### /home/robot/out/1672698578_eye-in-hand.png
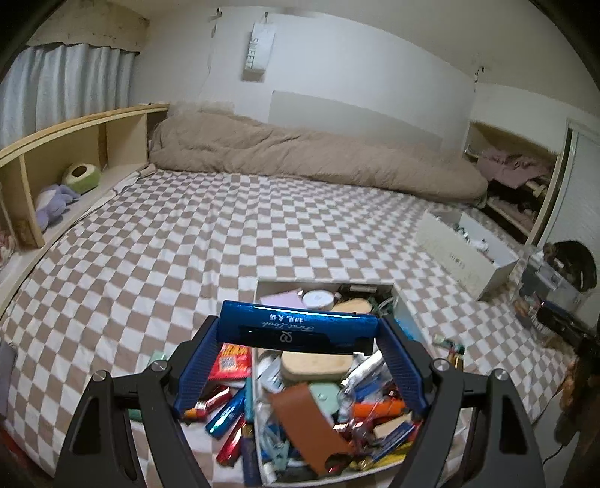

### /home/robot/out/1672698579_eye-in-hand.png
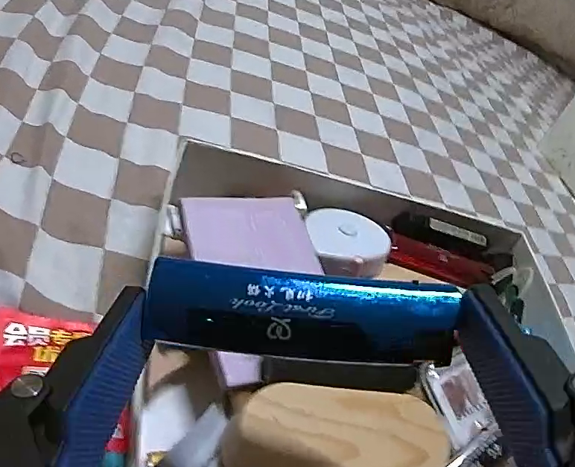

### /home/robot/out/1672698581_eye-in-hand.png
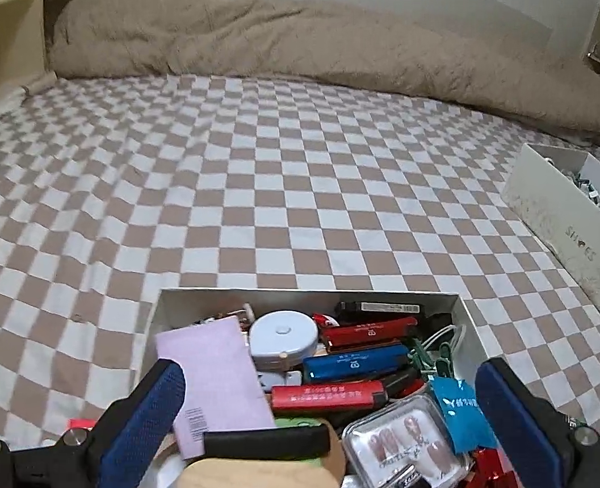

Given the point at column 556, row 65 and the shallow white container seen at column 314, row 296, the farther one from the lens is the point at column 556, row 65.
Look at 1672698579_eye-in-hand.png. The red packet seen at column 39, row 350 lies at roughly 180 millimetres from the camera.
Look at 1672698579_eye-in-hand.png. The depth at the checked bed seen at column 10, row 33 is 303 millimetres.
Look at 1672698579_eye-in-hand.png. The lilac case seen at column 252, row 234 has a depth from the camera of 225 millimetres.
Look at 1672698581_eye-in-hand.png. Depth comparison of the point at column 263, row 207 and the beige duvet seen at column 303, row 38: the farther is the beige duvet seen at column 303, row 38.
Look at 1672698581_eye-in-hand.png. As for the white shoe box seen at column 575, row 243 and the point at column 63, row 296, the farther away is the white shoe box seen at column 575, row 243.
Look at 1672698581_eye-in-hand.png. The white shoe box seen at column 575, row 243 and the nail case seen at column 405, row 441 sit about 424 millimetres from each other.
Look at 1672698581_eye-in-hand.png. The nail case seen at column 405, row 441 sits 206 millimetres from the camera.
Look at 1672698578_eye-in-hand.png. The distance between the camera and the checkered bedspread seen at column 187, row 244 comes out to 507 millimetres.
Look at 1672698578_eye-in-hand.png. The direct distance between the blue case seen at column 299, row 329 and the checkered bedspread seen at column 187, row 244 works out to 487 millimetres.
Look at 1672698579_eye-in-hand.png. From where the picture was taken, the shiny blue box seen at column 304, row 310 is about 109 millimetres away.
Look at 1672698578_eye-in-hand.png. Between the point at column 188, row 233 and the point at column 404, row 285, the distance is 554 millimetres.
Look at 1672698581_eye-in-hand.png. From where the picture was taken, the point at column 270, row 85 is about 785 millimetres away.
